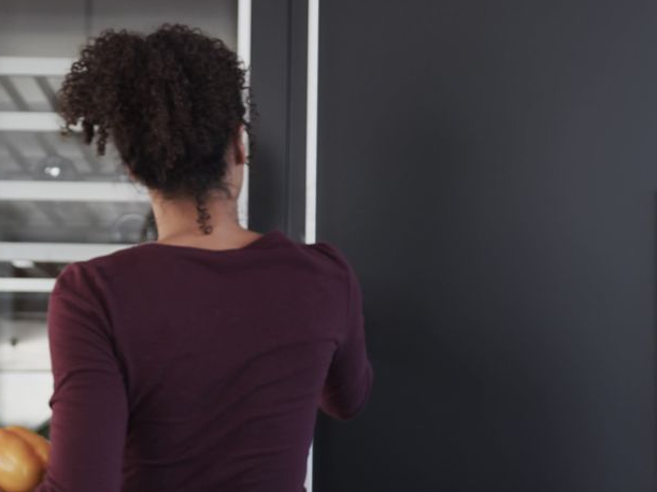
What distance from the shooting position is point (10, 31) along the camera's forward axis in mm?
2518

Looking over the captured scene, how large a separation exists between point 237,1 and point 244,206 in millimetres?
435

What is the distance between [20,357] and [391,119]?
91 centimetres

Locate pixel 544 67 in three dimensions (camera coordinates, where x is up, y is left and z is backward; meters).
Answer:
(0.36, -0.43, -2.46)

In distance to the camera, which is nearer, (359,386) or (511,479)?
(359,386)

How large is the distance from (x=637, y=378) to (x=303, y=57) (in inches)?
36.2

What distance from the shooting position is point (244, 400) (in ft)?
4.41

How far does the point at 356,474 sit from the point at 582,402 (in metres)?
0.47

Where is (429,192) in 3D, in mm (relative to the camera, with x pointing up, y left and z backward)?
(106, -202, -2439)

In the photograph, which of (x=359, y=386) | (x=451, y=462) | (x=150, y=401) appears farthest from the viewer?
(x=451, y=462)

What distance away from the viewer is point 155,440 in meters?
1.34

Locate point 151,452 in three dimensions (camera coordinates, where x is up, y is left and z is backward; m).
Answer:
(-0.23, 0.20, -1.35)

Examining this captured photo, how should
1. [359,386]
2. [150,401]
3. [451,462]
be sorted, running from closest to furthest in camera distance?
[150,401]
[359,386]
[451,462]

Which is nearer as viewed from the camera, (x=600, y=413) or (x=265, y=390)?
(x=265, y=390)

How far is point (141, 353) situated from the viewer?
4.28 ft

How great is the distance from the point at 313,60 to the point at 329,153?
0.19m

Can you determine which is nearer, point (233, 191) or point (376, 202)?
point (233, 191)

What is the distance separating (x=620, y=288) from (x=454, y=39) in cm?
60

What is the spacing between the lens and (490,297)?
2.43 meters

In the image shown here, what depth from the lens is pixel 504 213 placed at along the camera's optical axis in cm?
244

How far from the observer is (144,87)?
1397 millimetres

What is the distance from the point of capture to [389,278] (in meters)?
2.43

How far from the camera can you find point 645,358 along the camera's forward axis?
95.5 inches
